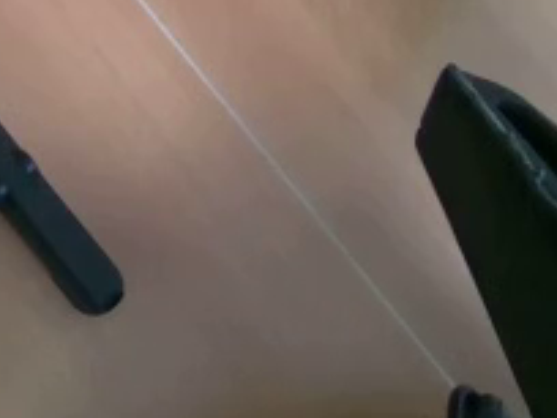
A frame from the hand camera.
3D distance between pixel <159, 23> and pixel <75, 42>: 73mm.
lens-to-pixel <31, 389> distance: 662mm.
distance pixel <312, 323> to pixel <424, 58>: 246mm.
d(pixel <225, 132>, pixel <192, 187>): 53mm.
